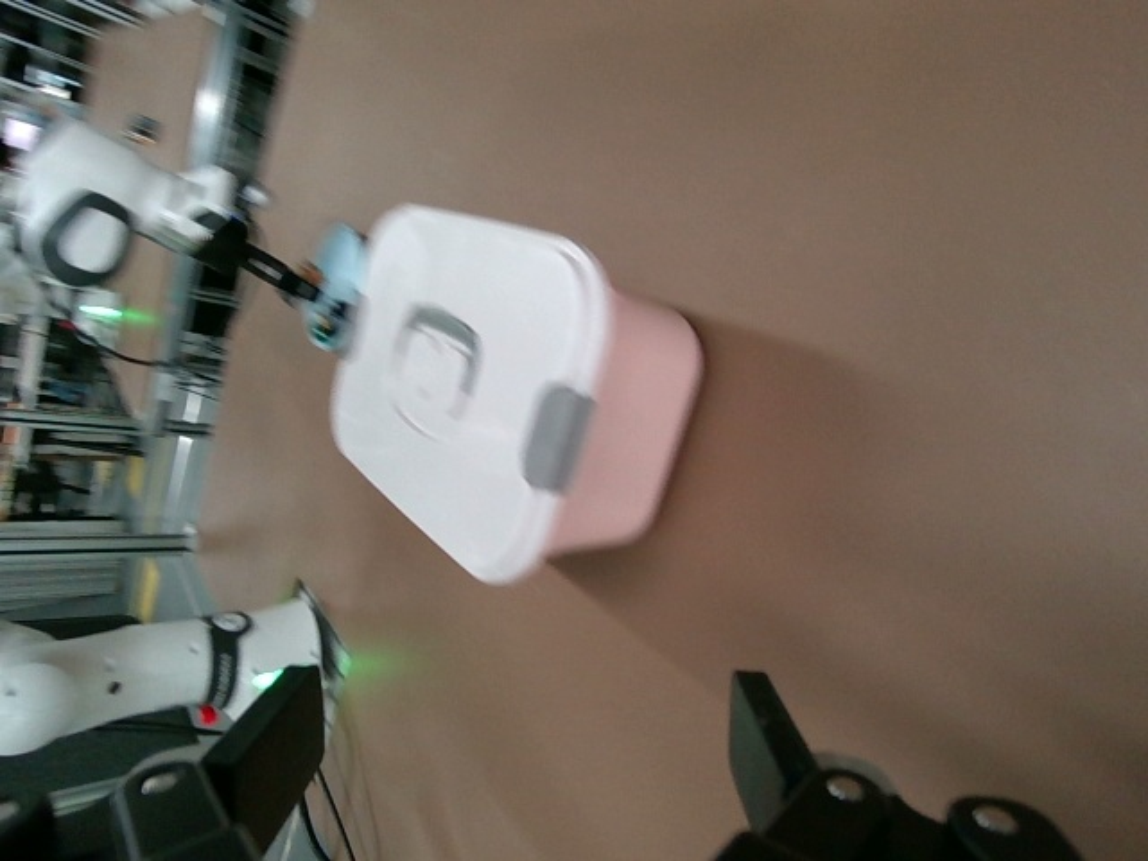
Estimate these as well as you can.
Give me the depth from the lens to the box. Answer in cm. about 47.5 cm
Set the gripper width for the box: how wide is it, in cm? about 23.3 cm
